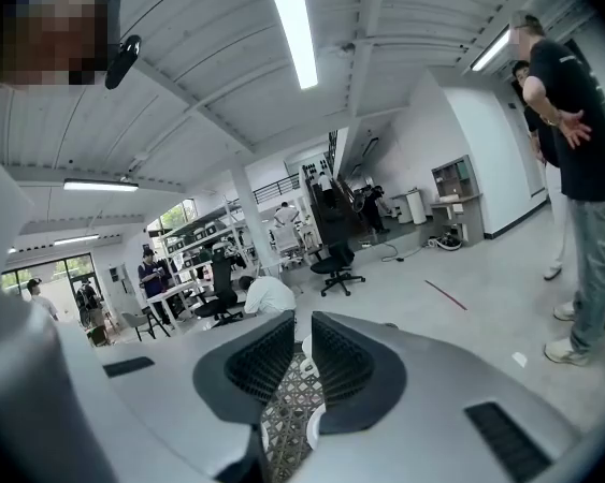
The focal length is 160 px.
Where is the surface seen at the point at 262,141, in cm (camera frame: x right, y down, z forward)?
(-78.2, -195.3, 281.3)

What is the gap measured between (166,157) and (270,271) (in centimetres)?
277.0

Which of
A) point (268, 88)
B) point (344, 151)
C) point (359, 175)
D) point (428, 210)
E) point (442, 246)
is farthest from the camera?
point (359, 175)

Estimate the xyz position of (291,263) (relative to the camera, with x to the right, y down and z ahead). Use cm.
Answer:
(-26.0, 53.5, 391.6)

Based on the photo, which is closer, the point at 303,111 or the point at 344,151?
the point at 303,111

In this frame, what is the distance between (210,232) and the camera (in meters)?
2.830

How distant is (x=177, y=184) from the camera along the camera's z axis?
310.4 cm

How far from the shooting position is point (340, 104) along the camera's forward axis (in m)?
2.287

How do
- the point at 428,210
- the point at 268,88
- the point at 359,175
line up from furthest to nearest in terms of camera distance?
the point at 359,175
the point at 428,210
the point at 268,88

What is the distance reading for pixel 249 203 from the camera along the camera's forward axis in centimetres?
300.6

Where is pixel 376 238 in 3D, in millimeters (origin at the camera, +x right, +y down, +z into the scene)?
(1576, -50, 3281)

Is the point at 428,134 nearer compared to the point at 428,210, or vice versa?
the point at 428,134

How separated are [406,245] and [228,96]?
364.5 cm

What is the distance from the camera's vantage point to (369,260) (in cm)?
290.1

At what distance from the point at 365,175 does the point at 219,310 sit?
5854 mm

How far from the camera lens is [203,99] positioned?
3.930ft

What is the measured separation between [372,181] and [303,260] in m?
3.891

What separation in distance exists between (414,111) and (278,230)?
365.3 cm

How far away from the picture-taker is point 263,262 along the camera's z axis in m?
3.082

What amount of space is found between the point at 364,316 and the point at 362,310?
10.4 centimetres

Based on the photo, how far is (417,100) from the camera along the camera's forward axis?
1.934m

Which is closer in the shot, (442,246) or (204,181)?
(442,246)

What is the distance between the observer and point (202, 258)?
9.599 feet
